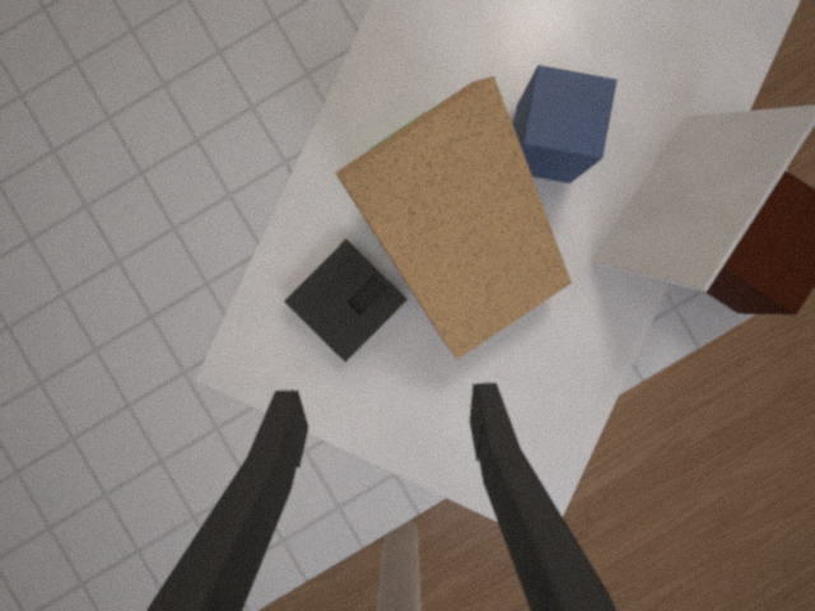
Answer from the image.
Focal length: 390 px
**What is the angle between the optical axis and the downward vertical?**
1 deg

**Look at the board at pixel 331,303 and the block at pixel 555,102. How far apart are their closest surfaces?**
14.1 cm

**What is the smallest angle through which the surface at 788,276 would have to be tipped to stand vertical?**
90 deg

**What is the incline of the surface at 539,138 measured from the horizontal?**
1 deg

